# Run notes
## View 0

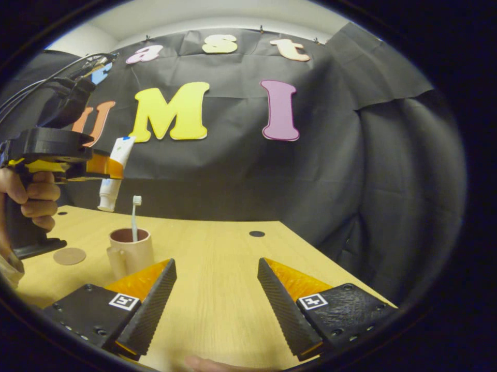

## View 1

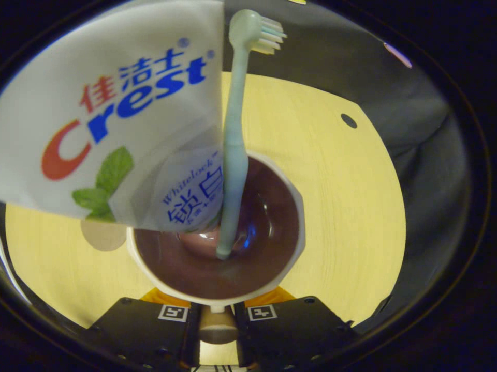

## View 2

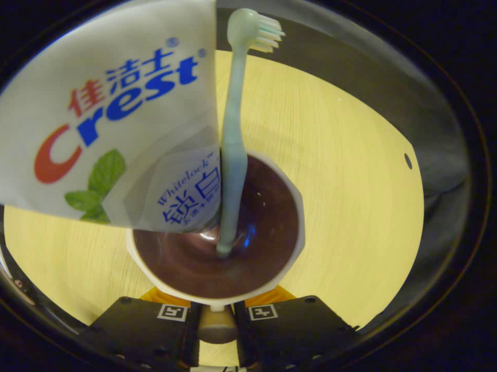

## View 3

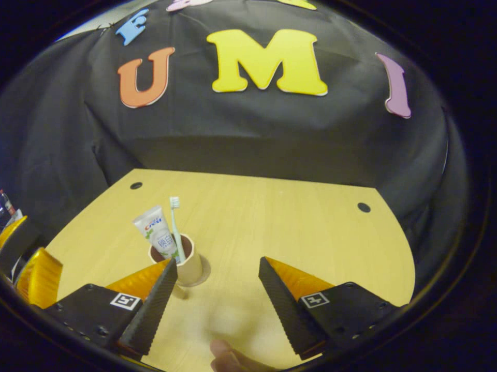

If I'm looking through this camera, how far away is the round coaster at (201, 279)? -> 0.257 m
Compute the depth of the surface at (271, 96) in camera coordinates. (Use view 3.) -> 0.419 m
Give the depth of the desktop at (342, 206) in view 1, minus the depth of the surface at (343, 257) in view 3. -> -0.070 m
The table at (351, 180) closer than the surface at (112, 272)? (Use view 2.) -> nope
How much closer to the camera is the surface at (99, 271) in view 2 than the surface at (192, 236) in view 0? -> 0.352 m
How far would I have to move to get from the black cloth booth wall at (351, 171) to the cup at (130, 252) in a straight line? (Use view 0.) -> 0.797 m
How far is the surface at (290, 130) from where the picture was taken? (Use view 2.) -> 0.205 m
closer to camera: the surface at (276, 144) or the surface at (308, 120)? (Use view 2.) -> the surface at (276, 144)
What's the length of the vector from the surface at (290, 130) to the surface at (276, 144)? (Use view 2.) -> 0.037 m
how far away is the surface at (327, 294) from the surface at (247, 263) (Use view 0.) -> 0.296 m
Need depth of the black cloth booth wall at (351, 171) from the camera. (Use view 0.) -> 0.624 m
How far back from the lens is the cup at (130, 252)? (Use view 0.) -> 0.181 m
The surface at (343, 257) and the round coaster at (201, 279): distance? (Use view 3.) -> 0.319 m
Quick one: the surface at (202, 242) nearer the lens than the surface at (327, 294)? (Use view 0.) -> nope
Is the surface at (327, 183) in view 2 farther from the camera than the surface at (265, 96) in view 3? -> nope
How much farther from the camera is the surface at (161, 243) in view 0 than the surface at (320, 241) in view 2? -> 0.200 m
